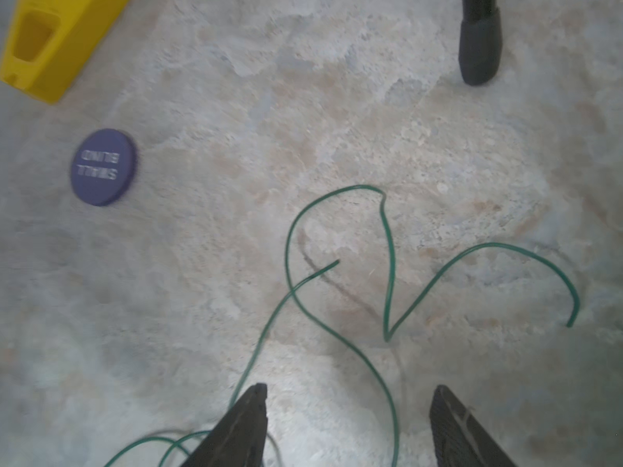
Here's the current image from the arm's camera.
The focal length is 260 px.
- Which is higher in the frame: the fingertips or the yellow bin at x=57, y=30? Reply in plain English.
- The yellow bin at x=57, y=30 is higher in the frame.
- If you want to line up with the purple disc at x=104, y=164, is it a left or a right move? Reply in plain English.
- Compared with the jaws, the purple disc at x=104, y=164 is off to the left.
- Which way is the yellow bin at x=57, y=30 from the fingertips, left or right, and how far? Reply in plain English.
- Laterally, the yellow bin at x=57, y=30 lies away from the gripper tips by 201 mm to the left.
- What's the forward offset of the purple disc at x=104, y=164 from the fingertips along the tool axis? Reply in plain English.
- Only counting the approach direction, the purple disc at x=104, y=164 is forward of the fingertip plane by 114 mm.
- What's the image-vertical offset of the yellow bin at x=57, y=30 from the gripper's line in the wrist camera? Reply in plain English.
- The gripper's vertical error to the yellow bin at x=57, y=30, expressed in its own frame, is 133 mm up.
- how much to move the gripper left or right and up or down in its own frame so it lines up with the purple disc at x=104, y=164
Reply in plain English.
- To center the purple disc at x=104, y=164 on the tool axis, the gripper moves 162 mm to the left and 57 mm up.
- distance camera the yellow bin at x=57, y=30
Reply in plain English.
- The image puts the yellow bin at x=57, y=30 at a depth of 181 mm.
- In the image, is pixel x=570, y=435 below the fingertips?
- Yes.
